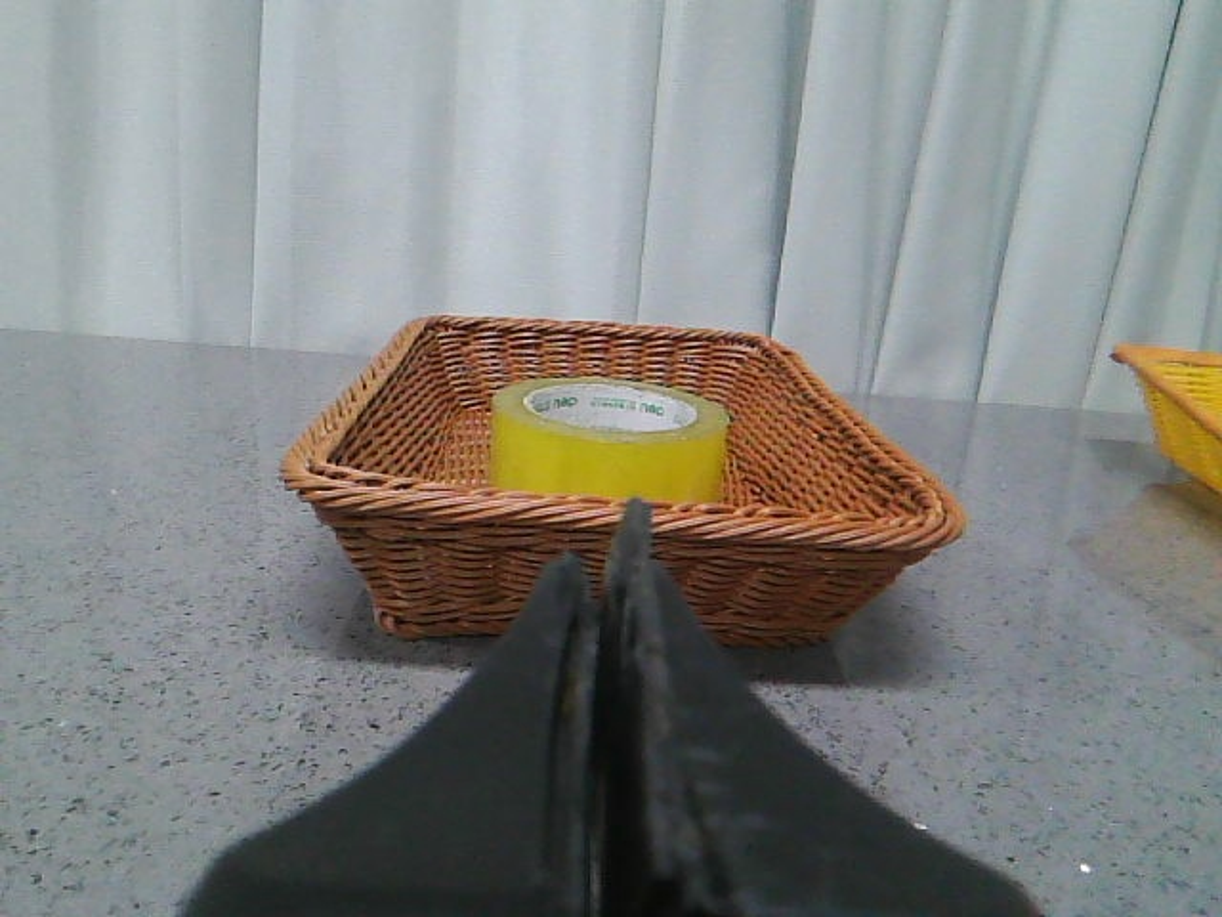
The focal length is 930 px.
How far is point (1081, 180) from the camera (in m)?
0.77
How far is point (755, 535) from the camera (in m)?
0.31
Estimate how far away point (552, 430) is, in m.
0.39
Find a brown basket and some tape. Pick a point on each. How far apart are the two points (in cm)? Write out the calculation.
Brown basket: pixel (770, 568), depth ≈ 32.0 cm
Tape: pixel (587, 434), depth ≈ 39.0 cm
Offset across the image ≈ 7.8 cm
Depth offset = 39.0 − 32.0 = 7.0 cm
Total distance = √(offset across the image² + depth offset²) = √(7.8² + 7.0²) = 10.5 cm
